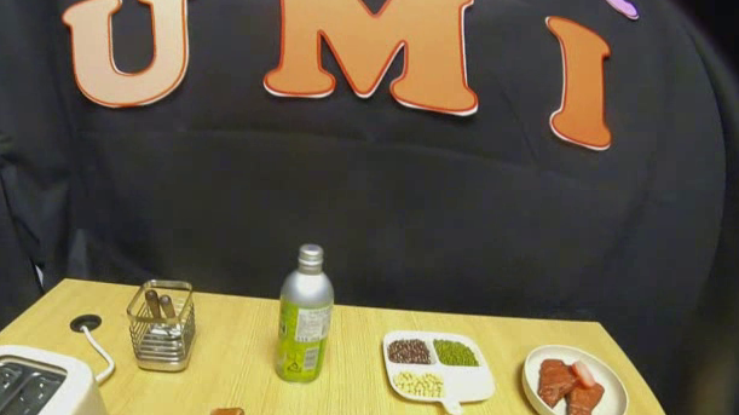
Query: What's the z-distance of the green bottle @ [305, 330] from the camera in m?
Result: 0.435 m
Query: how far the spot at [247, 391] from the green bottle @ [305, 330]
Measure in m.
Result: 0.118 m
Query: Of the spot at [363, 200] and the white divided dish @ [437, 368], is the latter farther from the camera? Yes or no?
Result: no
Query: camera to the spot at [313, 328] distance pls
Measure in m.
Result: 0.437 m
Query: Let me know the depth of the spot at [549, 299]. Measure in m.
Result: 0.783 m
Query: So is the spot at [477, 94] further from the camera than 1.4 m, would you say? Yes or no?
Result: no
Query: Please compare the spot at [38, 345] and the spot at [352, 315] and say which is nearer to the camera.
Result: the spot at [38, 345]
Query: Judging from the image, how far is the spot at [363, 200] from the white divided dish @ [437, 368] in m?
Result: 0.355 m
